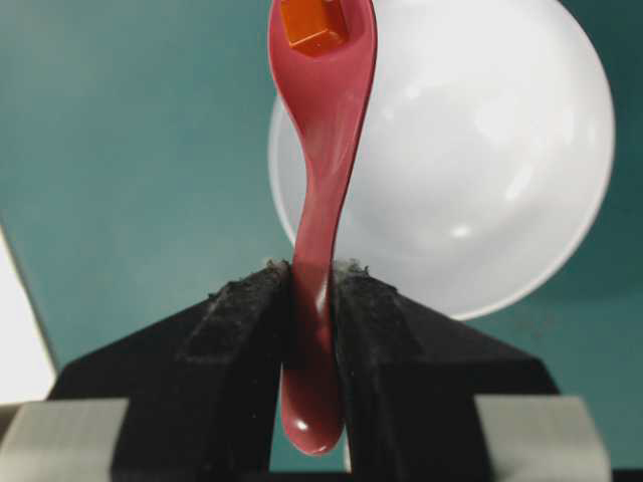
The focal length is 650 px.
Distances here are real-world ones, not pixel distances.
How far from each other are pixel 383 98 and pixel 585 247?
0.123m

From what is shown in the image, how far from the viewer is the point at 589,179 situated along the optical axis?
0.805ft

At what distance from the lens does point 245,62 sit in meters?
0.396

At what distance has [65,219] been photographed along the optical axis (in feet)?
1.565

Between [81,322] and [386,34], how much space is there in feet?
0.976

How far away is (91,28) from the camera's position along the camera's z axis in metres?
0.464

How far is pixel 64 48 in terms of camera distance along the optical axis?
478 mm

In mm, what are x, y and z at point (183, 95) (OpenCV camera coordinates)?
(-86, -100, 421)

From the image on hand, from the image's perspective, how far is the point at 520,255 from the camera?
276mm

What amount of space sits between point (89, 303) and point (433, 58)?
294 mm

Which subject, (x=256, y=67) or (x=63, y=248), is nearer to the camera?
(x=256, y=67)

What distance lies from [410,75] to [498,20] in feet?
0.187

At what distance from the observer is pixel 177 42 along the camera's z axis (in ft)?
1.390

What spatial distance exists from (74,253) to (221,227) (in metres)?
0.134

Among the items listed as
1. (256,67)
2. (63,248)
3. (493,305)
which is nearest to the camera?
(493,305)

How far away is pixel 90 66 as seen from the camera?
0.465 metres

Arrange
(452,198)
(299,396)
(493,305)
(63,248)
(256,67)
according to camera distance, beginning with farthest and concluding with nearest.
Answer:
(63,248) > (256,67) > (452,198) > (493,305) > (299,396)

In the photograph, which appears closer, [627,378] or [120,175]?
[627,378]

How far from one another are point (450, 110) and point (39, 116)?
0.325 meters

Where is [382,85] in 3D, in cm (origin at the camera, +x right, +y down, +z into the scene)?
(3.3, -8.4, 33.3)

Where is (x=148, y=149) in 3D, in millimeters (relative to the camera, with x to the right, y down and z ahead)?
(-113, -68, 436)

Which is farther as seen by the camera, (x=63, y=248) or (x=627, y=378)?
(x=63, y=248)

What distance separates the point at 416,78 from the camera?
1.071 feet
